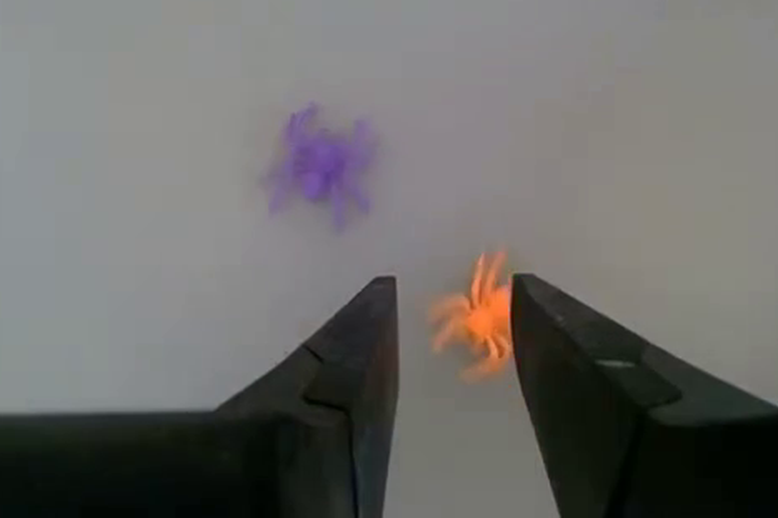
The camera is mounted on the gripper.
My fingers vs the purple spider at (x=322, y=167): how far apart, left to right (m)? 0.03m to the left
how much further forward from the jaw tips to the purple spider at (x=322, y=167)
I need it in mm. 51mm
